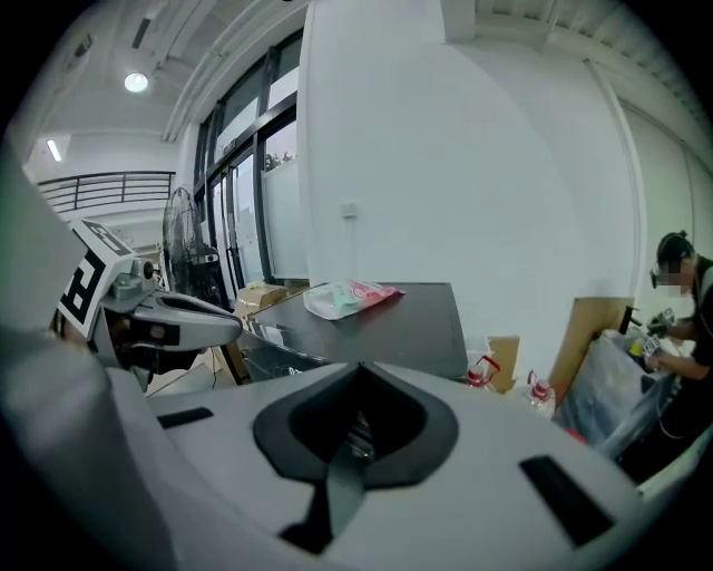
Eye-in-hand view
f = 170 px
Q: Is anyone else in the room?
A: Yes, a person in dark clothing is standing at the right side of the view.
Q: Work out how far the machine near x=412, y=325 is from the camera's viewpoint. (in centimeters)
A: 33.6 centimetres.
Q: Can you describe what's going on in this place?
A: This is a bright indoor space with white walls and tall dark-framed windows, seen past a pale gripper in the foreground. A dark table holds a colorful plastic package, and another gripper with black-and-white markers is on the left. On the right, someone in dark clothes is busy near a large plastic bag and some cardboard.
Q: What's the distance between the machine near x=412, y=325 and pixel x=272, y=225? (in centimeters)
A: 195.4 centimetres.
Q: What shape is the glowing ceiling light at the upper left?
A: The bright ceiling light at the upper left is round.
